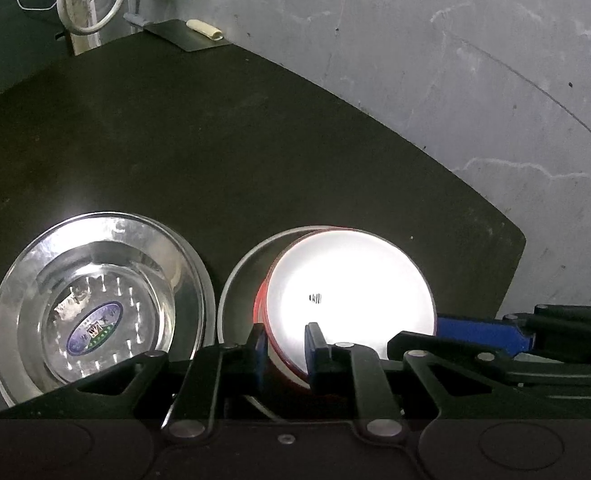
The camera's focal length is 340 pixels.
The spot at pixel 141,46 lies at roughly 18.0in from the camera.
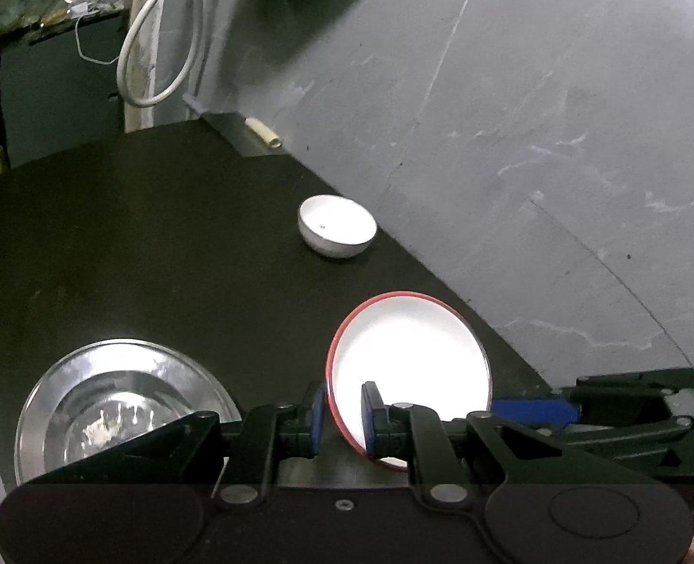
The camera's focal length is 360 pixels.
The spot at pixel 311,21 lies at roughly 16.2in from the camera.
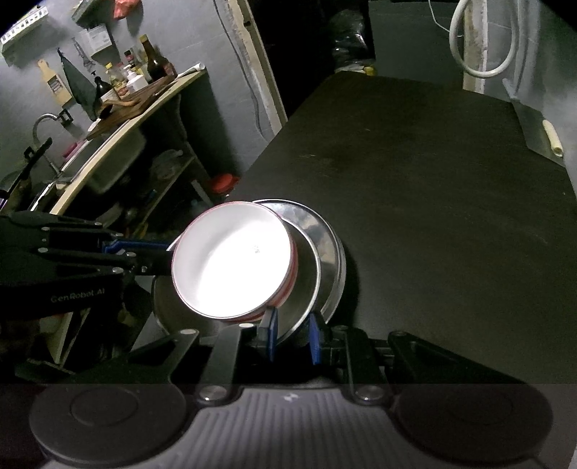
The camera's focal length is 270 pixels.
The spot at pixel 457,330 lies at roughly 7.4in from the camera.
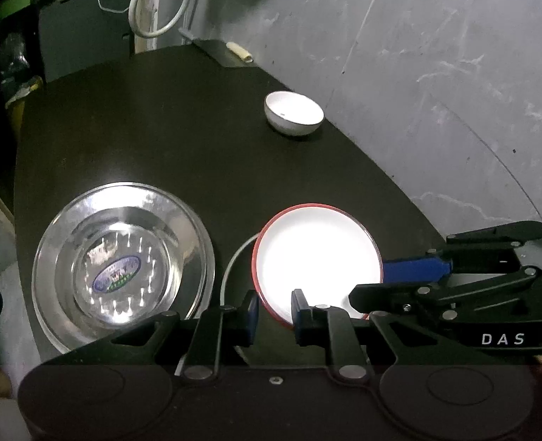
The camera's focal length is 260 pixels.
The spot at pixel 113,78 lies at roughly 14.8in from the camera.
